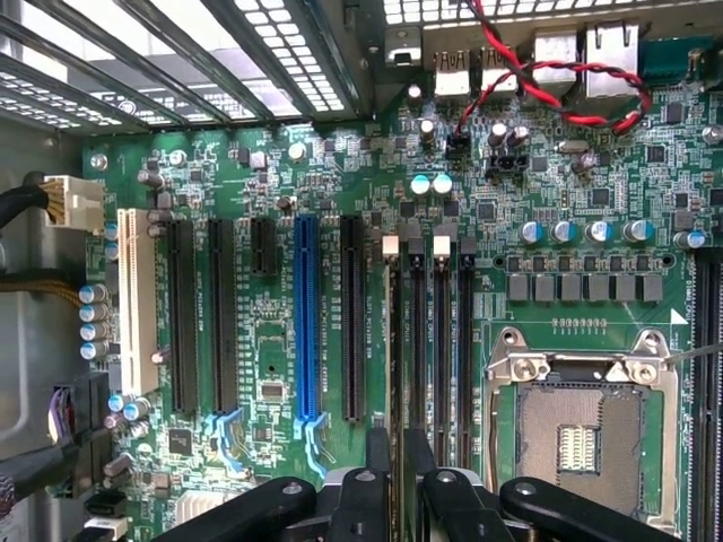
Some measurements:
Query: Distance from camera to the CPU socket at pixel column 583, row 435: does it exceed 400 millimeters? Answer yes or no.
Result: no
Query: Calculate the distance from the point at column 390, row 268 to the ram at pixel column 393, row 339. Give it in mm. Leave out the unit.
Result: 32
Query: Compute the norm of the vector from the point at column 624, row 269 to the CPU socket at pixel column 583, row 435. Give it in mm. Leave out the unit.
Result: 72
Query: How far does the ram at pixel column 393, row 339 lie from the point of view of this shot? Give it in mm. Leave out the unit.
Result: 198
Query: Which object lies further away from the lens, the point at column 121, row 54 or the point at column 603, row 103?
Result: point at column 603, row 103
